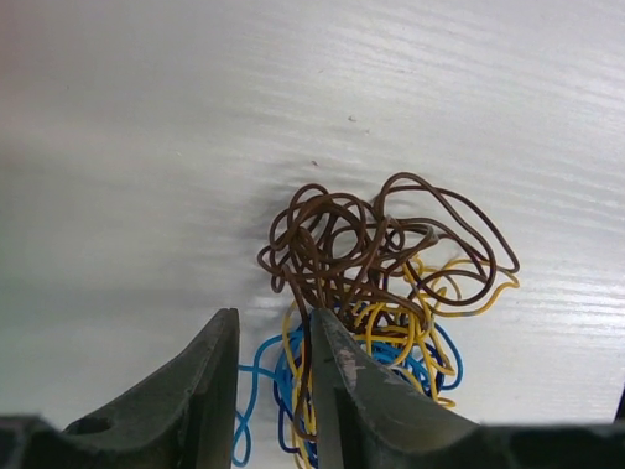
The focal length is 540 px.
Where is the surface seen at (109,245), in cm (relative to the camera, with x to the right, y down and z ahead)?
(-7.1, 0.4, 18.2)

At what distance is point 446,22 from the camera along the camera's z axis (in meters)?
0.199

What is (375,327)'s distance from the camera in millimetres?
189

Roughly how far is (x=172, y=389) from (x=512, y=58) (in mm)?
183

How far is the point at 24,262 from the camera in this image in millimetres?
175

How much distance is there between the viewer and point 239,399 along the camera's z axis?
20.8cm

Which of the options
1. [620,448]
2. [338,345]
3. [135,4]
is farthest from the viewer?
[135,4]

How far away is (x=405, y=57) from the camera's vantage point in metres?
0.198

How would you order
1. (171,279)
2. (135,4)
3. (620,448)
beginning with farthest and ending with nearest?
(171,279) → (135,4) → (620,448)

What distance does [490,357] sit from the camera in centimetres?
23.6

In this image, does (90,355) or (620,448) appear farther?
(90,355)

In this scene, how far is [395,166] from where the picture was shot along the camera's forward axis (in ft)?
0.674

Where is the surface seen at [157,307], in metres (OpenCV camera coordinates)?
(-0.057, 0.027, 0.191)

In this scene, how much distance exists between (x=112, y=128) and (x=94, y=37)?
28 mm

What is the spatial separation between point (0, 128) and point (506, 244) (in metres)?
0.192

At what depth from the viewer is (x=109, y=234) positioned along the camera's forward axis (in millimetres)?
181

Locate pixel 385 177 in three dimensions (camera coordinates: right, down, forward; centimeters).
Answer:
(2.7, -2.1, 20.5)

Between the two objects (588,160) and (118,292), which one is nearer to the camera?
(118,292)

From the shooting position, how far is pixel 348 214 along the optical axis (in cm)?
19.6

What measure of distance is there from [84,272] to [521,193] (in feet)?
0.565

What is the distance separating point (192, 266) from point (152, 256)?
14mm

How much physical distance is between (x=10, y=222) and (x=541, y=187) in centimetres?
20.2

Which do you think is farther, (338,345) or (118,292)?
(118,292)
